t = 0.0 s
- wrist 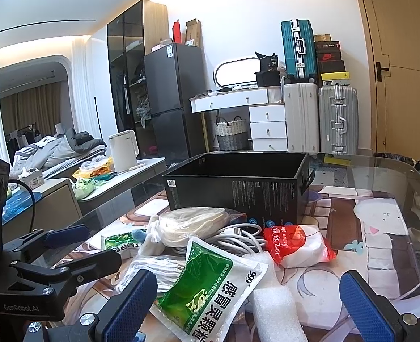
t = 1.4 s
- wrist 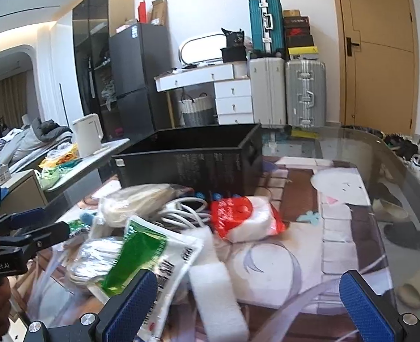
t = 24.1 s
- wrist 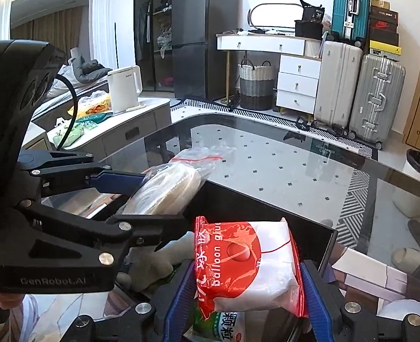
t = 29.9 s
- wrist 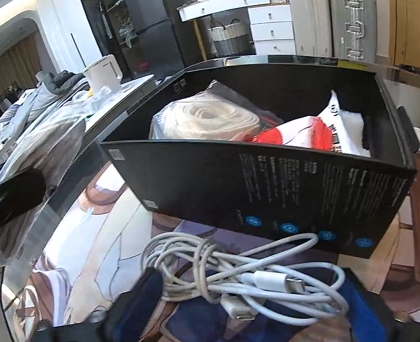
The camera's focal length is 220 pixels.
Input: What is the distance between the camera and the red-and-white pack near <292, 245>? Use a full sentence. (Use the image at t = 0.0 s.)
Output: The estimated depth of the red-and-white pack near <292, 245> from the camera is 18.8 cm.
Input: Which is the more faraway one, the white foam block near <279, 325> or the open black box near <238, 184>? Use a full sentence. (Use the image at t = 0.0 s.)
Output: Of the white foam block near <279, 325> and the open black box near <238, 184>, the one with the larger depth is the open black box.
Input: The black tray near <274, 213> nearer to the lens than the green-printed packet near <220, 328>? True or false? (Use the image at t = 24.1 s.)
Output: false
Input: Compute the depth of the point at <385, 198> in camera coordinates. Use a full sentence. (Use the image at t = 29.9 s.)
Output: Along the camera's viewing axis, the point at <385, 198> is 6.9 cm out.
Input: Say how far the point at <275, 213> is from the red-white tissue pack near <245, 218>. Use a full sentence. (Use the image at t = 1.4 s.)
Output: From the point at <275, 213> to the red-white tissue pack near <245, 218> it is 3.1 cm.
